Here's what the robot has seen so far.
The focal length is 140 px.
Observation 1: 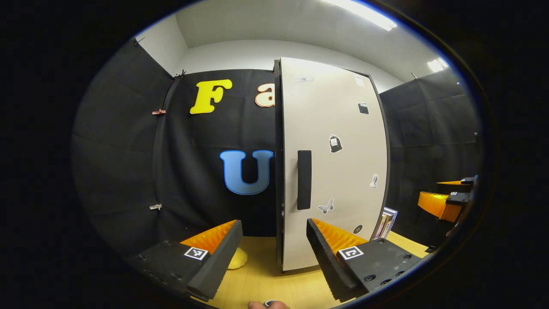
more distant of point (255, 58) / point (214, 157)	Point (255, 58).
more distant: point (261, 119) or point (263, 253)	Point (261, 119).
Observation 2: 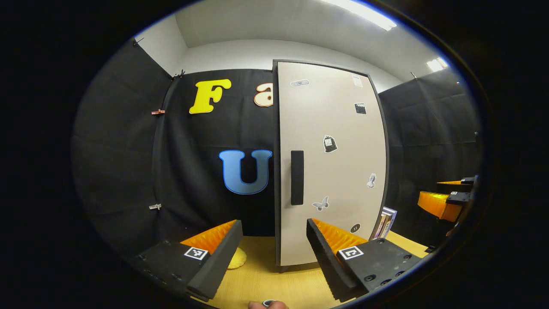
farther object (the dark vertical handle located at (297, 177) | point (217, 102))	Point (217, 102).
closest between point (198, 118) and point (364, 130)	Point (364, 130).
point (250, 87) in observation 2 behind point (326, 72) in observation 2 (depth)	50.3 centimetres.
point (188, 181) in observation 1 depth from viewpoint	75.2 centimetres.
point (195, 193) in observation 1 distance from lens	75.6 centimetres.
